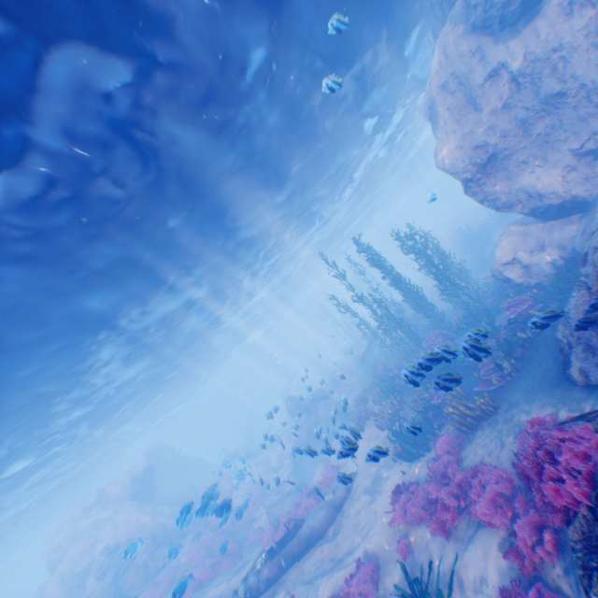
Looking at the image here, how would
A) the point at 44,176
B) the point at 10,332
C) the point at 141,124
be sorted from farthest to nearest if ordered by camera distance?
the point at 10,332 > the point at 141,124 > the point at 44,176

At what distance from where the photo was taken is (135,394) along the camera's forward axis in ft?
84.3

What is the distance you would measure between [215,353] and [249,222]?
2536 cm

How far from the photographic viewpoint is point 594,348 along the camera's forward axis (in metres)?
6.39

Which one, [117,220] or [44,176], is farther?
[117,220]

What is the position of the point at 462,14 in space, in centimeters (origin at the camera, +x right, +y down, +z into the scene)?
(611, -1066, 1120)

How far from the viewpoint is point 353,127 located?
17578 millimetres

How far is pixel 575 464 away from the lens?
391 centimetres

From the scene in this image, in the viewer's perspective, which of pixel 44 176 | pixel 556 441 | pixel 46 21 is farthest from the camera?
pixel 44 176

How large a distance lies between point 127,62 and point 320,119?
376 inches

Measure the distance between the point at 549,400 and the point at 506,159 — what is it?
344 inches

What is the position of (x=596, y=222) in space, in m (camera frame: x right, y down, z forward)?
(6.97, -1.78, 7.00)

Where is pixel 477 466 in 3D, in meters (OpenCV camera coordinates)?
(4.25, 3.98, 7.10)

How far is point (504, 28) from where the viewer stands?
10047 mm

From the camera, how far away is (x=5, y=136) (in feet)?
19.4

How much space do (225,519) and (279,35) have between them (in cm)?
1682

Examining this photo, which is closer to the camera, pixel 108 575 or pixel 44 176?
pixel 44 176

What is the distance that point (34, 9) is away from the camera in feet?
16.2

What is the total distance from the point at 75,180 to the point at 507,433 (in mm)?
12601

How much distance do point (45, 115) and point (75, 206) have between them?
2.54 meters

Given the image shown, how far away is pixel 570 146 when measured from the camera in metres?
9.51

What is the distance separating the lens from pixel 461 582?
6.10 m

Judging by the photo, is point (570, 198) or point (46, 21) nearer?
point (46, 21)
